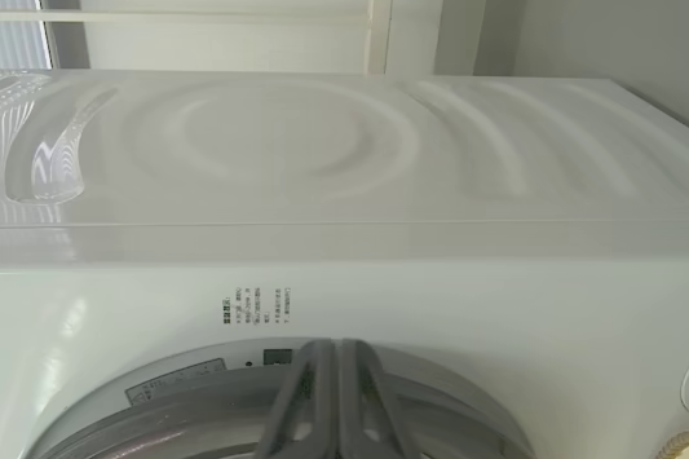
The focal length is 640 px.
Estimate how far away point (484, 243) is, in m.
0.452
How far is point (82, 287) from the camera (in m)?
0.416
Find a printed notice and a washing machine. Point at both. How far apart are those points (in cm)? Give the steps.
Printed notice: pixel (260, 303), depth ≈ 43.6 cm
Washing machine: pixel (36, 286), depth ≈ 41.1 cm
Offset across the image ≈ 14.2 cm
Depth offset = 43.6 - 41.1 = 2.5 cm
Distance = sqrt(offset across the image^2 + depth offset^2) = sqrt(14.2^2 + 2.5^2) = 14.4 cm
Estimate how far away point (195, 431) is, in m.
0.430
